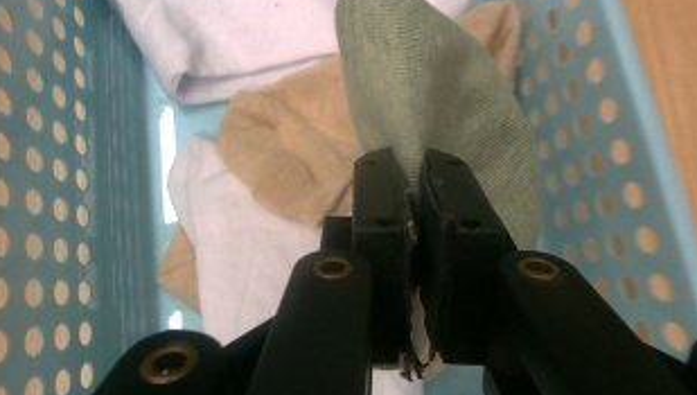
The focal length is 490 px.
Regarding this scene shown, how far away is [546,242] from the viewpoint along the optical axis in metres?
0.219

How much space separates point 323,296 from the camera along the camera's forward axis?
6.7 centimetres

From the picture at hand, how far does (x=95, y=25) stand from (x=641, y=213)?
238 millimetres

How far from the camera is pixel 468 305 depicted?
8.0 cm

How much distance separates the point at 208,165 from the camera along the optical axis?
209mm

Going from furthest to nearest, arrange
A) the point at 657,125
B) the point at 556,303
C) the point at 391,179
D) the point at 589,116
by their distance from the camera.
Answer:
the point at 589,116
the point at 657,125
the point at 391,179
the point at 556,303

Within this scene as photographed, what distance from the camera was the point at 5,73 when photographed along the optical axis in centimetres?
15.9

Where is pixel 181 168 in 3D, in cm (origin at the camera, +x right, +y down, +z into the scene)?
(-7.3, -1.3, 21.5)

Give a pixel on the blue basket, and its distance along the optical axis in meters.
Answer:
(50, 179), 0.177 meters

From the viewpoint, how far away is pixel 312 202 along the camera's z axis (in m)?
0.194

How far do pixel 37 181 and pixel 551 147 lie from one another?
19.5 centimetres

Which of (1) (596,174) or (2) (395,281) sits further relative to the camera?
(1) (596,174)

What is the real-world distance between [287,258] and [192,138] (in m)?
0.071

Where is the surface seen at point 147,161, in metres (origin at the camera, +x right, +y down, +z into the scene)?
(-0.091, -0.016, 0.222)

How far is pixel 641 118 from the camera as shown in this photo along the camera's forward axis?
0.496 feet

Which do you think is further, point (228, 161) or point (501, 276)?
point (228, 161)

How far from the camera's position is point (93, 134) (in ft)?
0.692

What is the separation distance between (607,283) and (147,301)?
0.601ft
